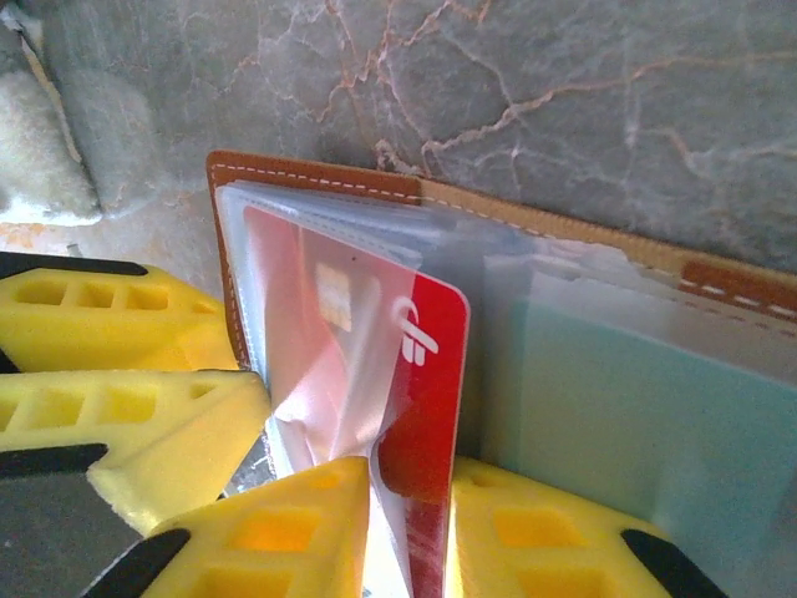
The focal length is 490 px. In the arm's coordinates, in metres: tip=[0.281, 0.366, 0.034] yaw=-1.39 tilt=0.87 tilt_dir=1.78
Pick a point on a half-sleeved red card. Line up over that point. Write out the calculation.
Half-sleeved red card: at (430, 363)
Going straight down, the gripper lands at: (405, 478)
Gap right in the picture ≈ 0.009 m
Gap up in the picture ≈ 0.033 m
Picture right, in the arm's axes = (cos(yaw), sin(yaw)) = (cos(-1.39), sin(-1.39)) = (0.180, -0.984)
Picture up, in the arm's axes = (-sin(yaw), cos(yaw)) = (0.984, 0.180)
Move = gap right × picture right + gap up × picture up = 0.009 × (0.180, -0.984) + 0.033 × (0.984, 0.180) = (0.034, -0.003) m
Goal = tip + move = (0.281, 0.366) + (0.034, -0.003) = (0.315, 0.363) m
Length of the move = √(0.034² + (-0.003)²) = 0.034 m
Lined up before moving (within 0.02 m)? 0.034 ≥ 0.02, so no
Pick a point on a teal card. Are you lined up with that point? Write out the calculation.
Teal card: at (622, 411)
Going straight down, the gripper lands at: (405, 478)
Gap right in the picture ≈ 0.031 m
Gap up in the picture ≈ 0.031 m
Picture right, in the arm's axes = (cos(yaw), sin(yaw)) = (cos(-1.39), sin(-1.39)) = (0.180, -0.984)
Picture up, in the arm's axes = (-sin(yaw), cos(yaw)) = (0.984, 0.180)
Move = gap right × picture right + gap up × picture up = 0.031 × (0.180, -0.984) + 0.031 × (0.984, 0.180) = (0.036, -0.025) m
Goal = tip + move = (0.281, 0.366) + (0.036, -0.025) = (0.317, 0.341) m
Length of the move = √(0.036² + (-0.025)²) = 0.044 m
Lined up (within 0.02 m)? 0.044 ≥ 0.02, so no
